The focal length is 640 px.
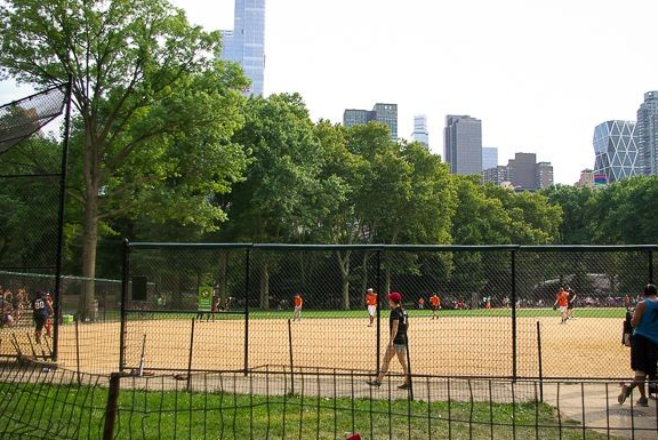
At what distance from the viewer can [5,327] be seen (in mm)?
17641

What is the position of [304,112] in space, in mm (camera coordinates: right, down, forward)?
(-2103, -9262, 55753)

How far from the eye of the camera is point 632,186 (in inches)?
2968

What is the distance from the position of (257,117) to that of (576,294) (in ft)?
123

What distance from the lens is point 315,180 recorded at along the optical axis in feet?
161

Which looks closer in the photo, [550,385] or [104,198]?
[550,385]

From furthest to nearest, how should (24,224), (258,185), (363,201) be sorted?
1. (363,201)
2. (258,185)
3. (24,224)

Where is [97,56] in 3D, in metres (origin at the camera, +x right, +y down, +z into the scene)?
(-11.72, -8.29, 33.16)

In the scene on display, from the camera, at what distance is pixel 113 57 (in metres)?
33.4

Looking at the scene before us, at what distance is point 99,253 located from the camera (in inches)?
2184

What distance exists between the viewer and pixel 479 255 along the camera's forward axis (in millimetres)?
12570

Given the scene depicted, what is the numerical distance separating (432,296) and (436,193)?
4593 cm

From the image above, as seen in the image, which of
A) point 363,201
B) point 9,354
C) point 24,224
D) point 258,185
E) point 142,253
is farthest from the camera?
point 363,201

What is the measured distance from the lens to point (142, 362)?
38.7ft

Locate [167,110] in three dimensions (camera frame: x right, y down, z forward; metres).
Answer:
(-8.44, -5.73, 34.04)

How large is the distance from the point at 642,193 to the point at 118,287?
183 ft

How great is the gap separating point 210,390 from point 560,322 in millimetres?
7841

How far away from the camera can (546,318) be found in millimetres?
12977

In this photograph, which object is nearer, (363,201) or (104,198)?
(104,198)

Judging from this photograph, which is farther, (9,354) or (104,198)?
(104,198)

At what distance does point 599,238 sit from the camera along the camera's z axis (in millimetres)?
73356

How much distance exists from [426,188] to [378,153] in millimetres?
5519

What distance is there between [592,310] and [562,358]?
237 centimetres
